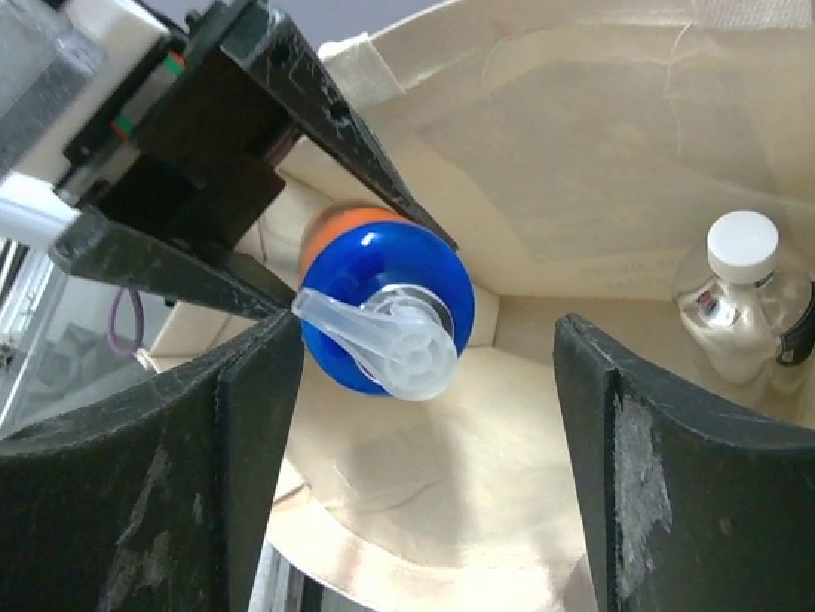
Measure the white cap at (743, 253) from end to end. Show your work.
Real size ≈ 3.4 cm
Edges: (743, 211), (743, 282)
Size in pixels = 282 − 211 = 71 px
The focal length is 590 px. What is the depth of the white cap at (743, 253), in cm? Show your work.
Depth = focal length × real size / size in pixels = 590 × 3.4 / 71 = 28.3 cm
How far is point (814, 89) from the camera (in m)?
0.212
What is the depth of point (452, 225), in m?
0.411
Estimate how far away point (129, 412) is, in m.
0.081
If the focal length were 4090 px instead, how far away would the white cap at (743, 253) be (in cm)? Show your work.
Depth = focal length × real size / size in pixels = 4090 × 3.4 / 71 = 195.9 cm
